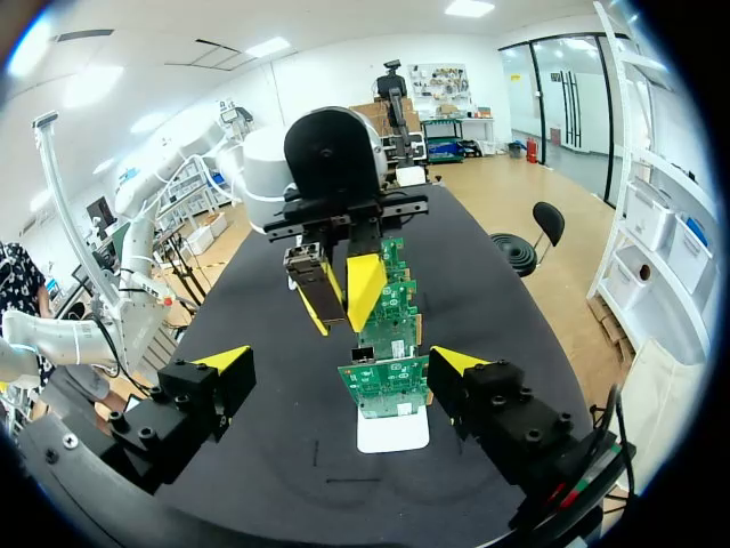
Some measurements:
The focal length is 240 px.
Query: Find the distance between the point at column 481, row 177 and the camera.
Result: About 2.725 m.
Query: Give me the range from the camera to the point at column 148, row 206.
Result: Close to 0.605 m.
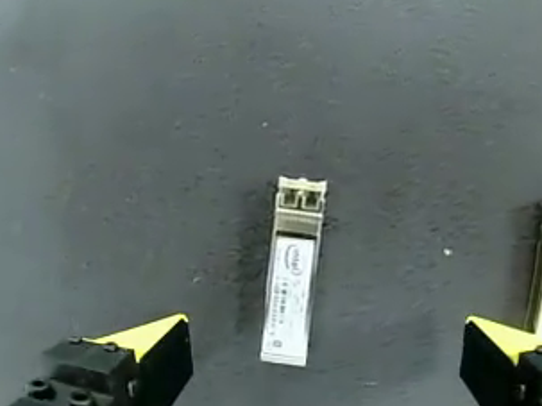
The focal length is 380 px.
Query: Find the distance between the point at column 342, row 25 and the camera.
Result: About 0.119 m.
Query: Give me the range from the camera to the point at column 22, row 260.
Result: Close to 0.125 m.
